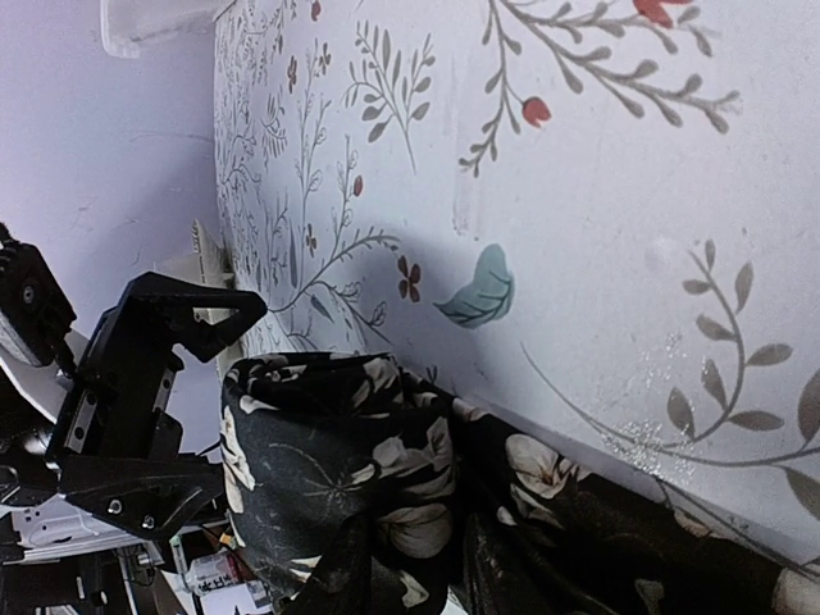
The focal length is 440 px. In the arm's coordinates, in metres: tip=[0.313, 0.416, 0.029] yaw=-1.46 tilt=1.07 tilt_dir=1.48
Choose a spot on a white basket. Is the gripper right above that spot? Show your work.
White basket: pixel (135, 24)
Going straight down, the gripper lands at: (417, 528)
Error right in the image ≈ -0.257 m
Error up in the image ≈ 0.212 m
Image right, in the arm's axes = (cos(yaw), sin(yaw)) = (cos(-1.46), sin(-1.46)) = (0.111, -0.994)
Image up, in the arm's axes = (-sin(yaw), cos(yaw)) = (0.994, 0.111)
Move = error right * image right + error up * image up = -0.257 * (0.111, -0.994) + 0.212 * (0.994, 0.111) = (0.182, 0.279) m
New position = tip + move = (0.313, 0.416) + (0.182, 0.279) = (0.495, 0.695) m
Length of the move = sqrt(0.182^2 + 0.279^2) = 0.333 m
Lined up (within 0.02 m)? 0.333 >= 0.02, so no
